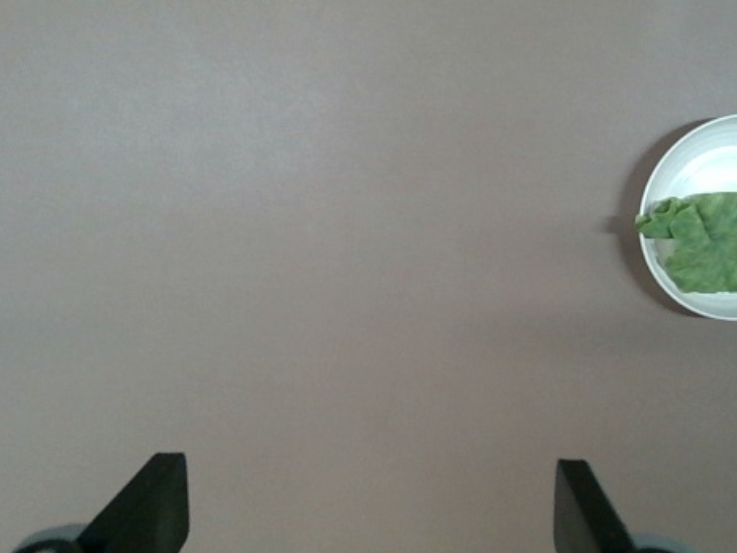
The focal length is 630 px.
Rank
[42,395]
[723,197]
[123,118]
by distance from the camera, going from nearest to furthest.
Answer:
[723,197]
[123,118]
[42,395]

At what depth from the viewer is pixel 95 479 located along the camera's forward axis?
690mm

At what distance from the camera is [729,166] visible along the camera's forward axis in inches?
22.67

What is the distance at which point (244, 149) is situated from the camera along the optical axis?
620 millimetres

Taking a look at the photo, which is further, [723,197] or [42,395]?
[42,395]

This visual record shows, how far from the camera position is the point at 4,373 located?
679 millimetres

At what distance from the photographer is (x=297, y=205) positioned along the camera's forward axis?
24.60 inches

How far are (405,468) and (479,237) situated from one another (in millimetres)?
254

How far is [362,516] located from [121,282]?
0.349 metres

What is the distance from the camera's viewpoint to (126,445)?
681mm

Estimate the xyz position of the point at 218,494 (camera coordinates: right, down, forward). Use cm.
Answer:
(-15.8, 23.0, 68.2)

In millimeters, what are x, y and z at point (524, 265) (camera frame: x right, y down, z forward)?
(157, -12, 616)

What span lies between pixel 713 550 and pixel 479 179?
18.45 inches

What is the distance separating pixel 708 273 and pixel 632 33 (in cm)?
24.4

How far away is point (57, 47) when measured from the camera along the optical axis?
2.026 ft

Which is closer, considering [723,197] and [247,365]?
[723,197]

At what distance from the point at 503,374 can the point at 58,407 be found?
0.466 meters

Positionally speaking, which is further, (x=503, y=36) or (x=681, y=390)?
(x=681, y=390)

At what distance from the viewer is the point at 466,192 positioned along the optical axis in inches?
23.96

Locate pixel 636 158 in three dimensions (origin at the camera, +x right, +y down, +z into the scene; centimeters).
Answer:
(26.2, -11.5, 59.0)

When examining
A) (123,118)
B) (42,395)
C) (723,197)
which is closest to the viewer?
(723,197)

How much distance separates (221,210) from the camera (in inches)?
24.86

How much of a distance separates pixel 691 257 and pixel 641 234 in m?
0.056
